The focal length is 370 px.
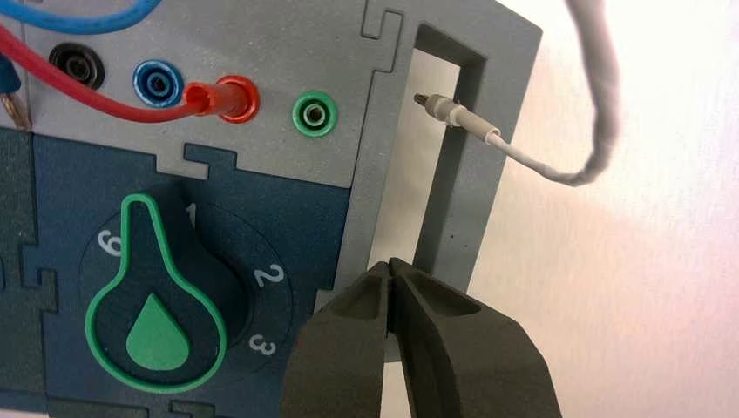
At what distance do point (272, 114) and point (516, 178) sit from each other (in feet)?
0.449

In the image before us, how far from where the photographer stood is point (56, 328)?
0.419 feet

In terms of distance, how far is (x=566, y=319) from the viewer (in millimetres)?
223

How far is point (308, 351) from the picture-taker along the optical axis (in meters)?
0.073

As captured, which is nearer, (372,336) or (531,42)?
(372,336)

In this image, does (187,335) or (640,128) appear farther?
(640,128)

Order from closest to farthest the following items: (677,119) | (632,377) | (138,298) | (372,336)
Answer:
(372,336) → (138,298) → (677,119) → (632,377)

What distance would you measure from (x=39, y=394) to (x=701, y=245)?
32.3cm

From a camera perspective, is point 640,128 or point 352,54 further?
point 640,128

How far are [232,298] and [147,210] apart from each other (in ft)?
0.119

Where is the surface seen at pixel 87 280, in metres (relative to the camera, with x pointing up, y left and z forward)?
(-0.025, 0.095, 0.125)

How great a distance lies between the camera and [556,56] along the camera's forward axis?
0.590ft

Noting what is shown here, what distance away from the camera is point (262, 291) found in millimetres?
128

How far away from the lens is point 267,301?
0.424ft

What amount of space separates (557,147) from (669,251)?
9.6cm

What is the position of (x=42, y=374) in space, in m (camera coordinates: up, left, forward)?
(-0.060, 0.116, 0.131)

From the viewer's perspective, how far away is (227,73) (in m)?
0.113

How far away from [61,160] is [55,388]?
0.083 m

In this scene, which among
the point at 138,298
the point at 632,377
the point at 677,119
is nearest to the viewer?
the point at 138,298

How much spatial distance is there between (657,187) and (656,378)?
13.1 centimetres

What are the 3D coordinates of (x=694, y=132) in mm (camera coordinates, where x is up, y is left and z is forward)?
(39, -171, 193)

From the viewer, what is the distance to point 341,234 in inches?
4.99

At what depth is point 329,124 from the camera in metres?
0.117
